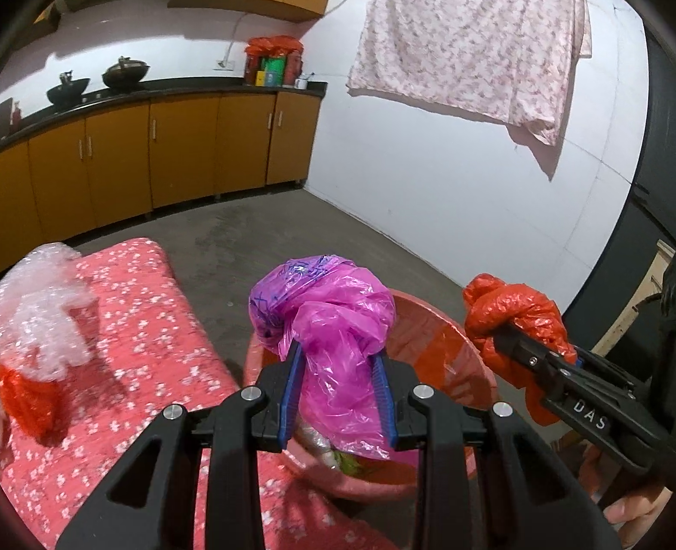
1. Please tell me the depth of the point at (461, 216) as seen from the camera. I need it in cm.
119.6cm
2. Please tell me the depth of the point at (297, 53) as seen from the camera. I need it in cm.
147.5cm
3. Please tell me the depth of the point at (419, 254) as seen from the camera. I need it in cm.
145.0cm
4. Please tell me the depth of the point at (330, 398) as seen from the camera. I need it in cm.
9.8cm
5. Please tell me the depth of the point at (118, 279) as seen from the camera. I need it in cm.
25.9cm
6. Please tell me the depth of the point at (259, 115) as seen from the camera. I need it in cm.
137.5cm
